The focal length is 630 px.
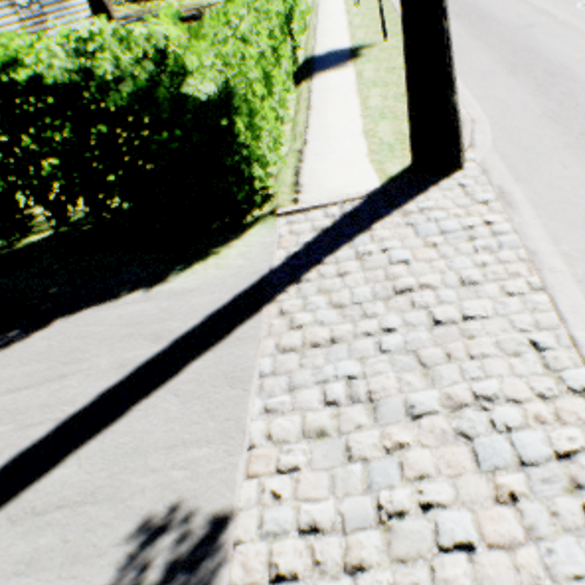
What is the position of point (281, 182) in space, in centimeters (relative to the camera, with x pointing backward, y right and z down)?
(-1103, -12, -186)

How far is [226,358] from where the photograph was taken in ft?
23.2

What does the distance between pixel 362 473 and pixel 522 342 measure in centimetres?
221

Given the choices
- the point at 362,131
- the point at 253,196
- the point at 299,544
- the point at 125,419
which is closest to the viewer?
the point at 299,544

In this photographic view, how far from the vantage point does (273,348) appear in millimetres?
7022

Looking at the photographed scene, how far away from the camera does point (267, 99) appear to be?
11510 mm

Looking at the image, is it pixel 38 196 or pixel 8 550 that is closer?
pixel 8 550

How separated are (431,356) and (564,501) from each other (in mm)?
2077

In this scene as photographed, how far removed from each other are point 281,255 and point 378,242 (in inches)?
53.6

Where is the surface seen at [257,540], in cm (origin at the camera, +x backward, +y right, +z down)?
(-487, -24, 192)

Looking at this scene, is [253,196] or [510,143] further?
[510,143]

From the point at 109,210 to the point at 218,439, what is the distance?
16.4 ft

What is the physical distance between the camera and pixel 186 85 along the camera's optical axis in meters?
9.31

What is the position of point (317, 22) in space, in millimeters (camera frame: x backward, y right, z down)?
(-24767, 1099, -10271)

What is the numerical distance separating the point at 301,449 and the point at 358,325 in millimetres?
1865

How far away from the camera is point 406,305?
7.09 meters

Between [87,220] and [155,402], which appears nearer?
[155,402]

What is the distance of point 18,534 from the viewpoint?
5535 millimetres

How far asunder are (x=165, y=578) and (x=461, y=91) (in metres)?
12.4

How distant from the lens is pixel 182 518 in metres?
5.26

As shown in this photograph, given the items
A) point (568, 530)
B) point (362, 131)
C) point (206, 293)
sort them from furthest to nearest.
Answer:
point (362, 131) → point (206, 293) → point (568, 530)

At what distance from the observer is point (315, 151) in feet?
39.7

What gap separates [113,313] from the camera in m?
8.47
